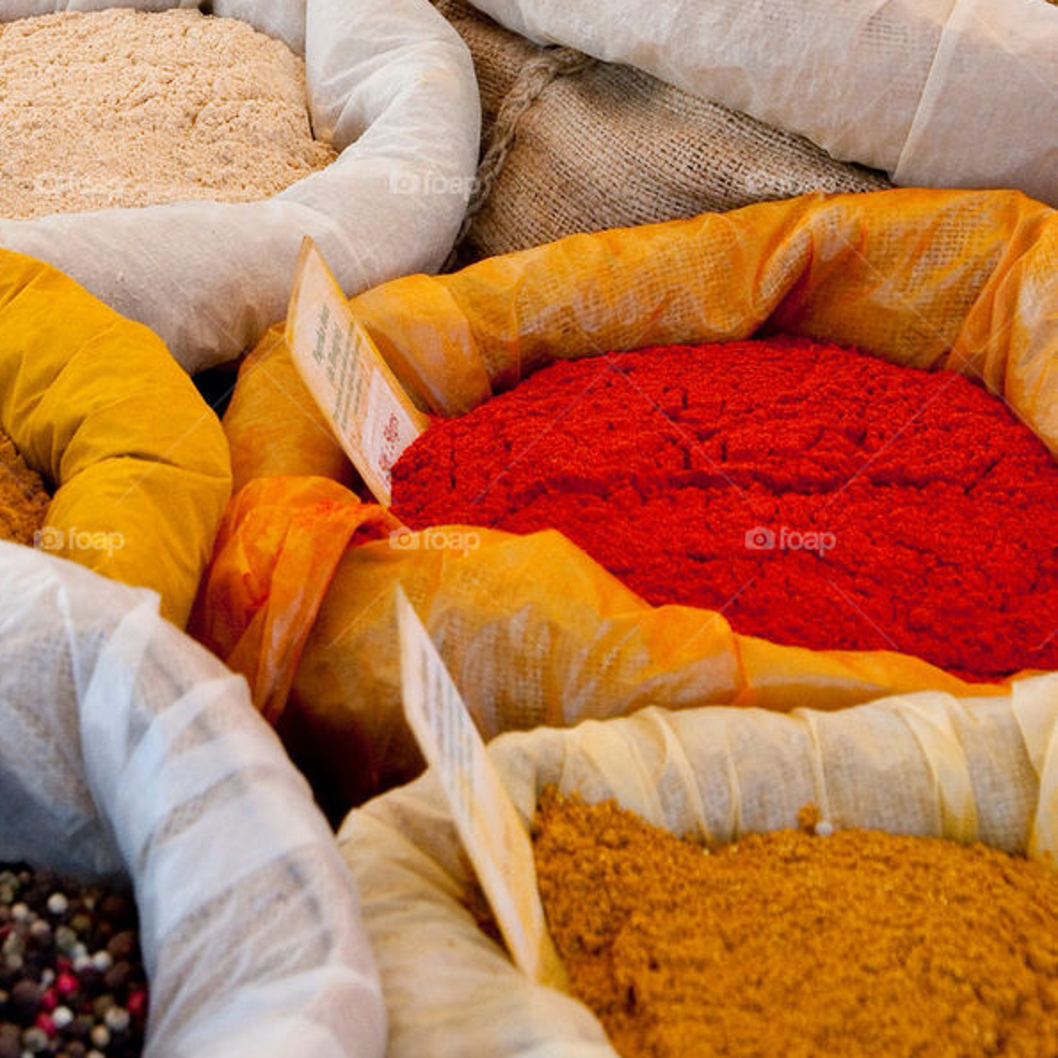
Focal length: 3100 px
- the paper price tag at (473, 801) depth from viewpoint (mm): 688
- distance camera to point (472, 459) (mm): 849
- true distance the paper price tag at (473, 801) to point (793, 813) (mm): 98
- depth at point (614, 294) (mm): 895
- point (811, 331) compared to point (793, 813), nearer: point (793, 813)
